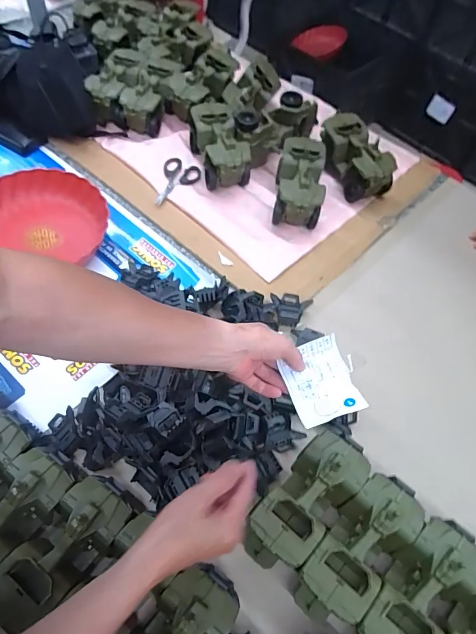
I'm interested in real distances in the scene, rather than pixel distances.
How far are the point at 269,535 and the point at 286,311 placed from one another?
1.209 feet

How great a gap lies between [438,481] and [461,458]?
0.155ft

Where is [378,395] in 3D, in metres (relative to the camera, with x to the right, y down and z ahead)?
(0.213, 0.135, 0.638)

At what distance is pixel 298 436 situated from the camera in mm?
551

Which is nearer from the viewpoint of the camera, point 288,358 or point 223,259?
point 288,358

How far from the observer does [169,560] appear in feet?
0.93

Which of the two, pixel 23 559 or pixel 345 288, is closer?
pixel 23 559

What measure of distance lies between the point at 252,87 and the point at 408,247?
44.8cm

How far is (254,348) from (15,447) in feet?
1.04

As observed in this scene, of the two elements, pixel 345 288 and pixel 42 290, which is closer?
pixel 42 290

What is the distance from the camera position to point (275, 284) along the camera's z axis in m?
0.72

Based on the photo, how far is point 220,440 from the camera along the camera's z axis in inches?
19.50

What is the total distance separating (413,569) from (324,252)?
1.748 ft

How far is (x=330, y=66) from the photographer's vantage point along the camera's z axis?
2.13 metres

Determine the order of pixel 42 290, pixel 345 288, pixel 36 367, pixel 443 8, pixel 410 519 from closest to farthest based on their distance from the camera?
1. pixel 42 290
2. pixel 410 519
3. pixel 36 367
4. pixel 345 288
5. pixel 443 8

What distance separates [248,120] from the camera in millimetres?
869

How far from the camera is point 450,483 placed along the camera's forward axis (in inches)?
22.13

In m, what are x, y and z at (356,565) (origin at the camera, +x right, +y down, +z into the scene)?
(0.137, 0.293, 0.427)

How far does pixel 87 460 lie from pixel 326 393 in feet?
1.06

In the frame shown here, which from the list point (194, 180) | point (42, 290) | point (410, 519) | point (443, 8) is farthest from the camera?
point (443, 8)

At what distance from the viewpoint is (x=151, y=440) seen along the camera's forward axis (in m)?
0.48

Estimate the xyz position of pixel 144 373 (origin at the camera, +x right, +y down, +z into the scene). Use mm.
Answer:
(-135, 86, 539)

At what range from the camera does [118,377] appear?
1.763ft
